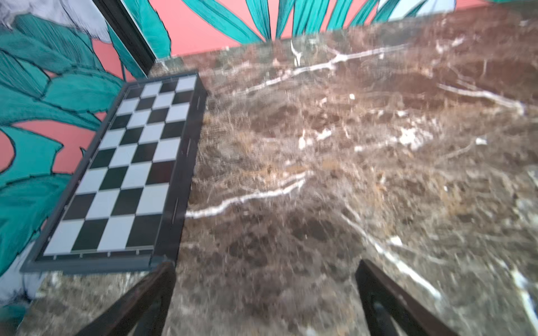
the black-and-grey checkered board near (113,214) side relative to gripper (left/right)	left
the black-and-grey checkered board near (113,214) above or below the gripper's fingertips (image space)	above
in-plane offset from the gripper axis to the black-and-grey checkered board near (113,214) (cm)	left by 14.3, down by 3.2
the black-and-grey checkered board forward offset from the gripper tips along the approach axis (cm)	7.8
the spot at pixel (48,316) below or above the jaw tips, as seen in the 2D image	below
